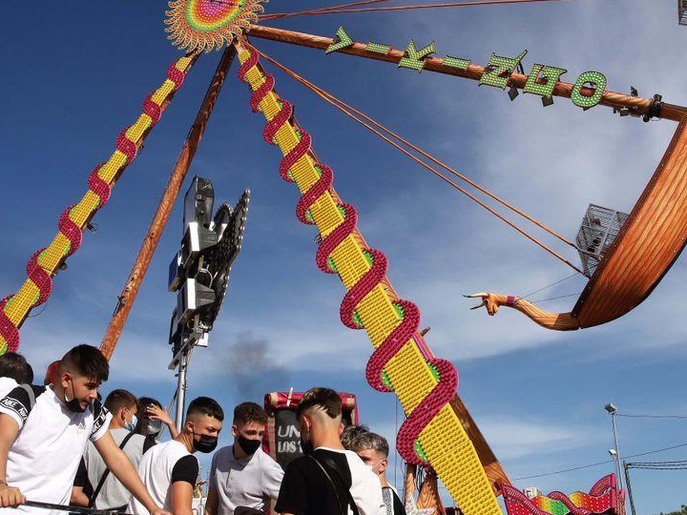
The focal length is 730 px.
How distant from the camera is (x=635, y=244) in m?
9.75

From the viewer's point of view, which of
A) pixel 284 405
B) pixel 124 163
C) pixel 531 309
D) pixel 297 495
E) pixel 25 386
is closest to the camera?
pixel 297 495

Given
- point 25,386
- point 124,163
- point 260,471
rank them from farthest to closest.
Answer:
point 124,163 > point 260,471 > point 25,386

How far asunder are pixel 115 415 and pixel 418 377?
17.4ft

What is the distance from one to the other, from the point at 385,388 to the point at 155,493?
5755 mm

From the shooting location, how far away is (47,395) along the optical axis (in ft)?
12.7

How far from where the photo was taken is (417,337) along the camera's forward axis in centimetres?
1048

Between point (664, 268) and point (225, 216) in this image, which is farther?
point (225, 216)

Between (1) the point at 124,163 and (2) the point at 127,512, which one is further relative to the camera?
(1) the point at 124,163

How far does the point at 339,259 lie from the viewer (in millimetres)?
11438

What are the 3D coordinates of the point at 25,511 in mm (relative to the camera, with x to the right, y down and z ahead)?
(-1507, 1207, 3606)

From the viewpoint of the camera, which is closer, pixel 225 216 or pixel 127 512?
pixel 127 512

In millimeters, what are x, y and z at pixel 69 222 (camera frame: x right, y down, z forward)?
(-5079, -653, 13947)

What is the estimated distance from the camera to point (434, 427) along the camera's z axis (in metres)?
9.80

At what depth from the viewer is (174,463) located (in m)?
4.74

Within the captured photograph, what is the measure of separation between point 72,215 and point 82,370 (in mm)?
10932

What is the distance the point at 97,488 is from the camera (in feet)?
17.1

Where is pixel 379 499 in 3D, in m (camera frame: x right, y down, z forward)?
(0.18, 1.17, 3.56)

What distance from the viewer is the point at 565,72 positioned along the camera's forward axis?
1098 centimetres

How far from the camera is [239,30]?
1503 centimetres

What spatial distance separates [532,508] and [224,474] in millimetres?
11883

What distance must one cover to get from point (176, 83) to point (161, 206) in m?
2.68

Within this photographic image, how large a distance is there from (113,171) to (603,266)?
9.30m
